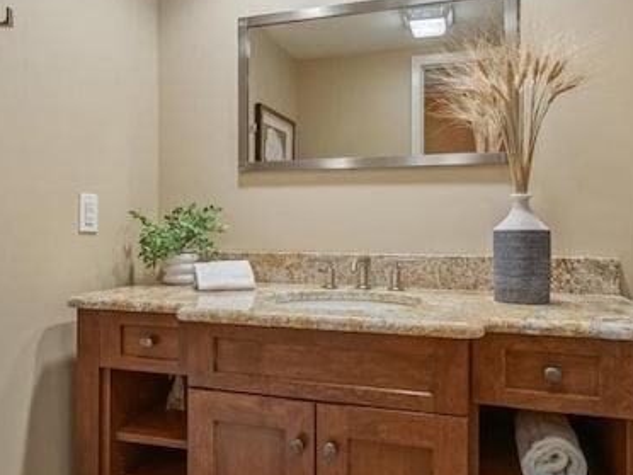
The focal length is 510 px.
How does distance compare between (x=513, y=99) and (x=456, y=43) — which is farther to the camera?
(x=456, y=43)

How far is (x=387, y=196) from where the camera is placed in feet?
5.73

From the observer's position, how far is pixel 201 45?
195cm

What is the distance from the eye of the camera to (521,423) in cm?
125

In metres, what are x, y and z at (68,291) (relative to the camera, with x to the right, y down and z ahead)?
(-0.77, 0.17, 1.58)

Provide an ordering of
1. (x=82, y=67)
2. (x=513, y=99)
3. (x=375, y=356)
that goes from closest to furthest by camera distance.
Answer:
(x=375, y=356) → (x=513, y=99) → (x=82, y=67)

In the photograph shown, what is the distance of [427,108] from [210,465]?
124 cm

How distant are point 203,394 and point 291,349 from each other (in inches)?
10.4

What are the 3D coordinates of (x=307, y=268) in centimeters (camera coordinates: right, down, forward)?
(-3, 11, 181)

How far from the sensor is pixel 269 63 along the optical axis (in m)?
1.87

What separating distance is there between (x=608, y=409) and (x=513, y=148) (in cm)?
68

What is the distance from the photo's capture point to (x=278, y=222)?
6.15 ft

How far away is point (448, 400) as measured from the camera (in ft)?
3.61

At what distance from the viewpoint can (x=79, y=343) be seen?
4.79 feet

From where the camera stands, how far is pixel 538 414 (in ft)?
4.09

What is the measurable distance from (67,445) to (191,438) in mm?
539

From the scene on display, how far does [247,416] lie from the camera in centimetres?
124

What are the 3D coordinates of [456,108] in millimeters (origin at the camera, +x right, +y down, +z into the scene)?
(453, -418, 1638)

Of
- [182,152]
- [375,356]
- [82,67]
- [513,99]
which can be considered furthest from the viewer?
[182,152]

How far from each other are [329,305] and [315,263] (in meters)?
0.25

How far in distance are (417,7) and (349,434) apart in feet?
4.40

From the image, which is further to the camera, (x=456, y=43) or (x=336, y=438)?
(x=456, y=43)

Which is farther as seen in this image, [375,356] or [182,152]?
[182,152]
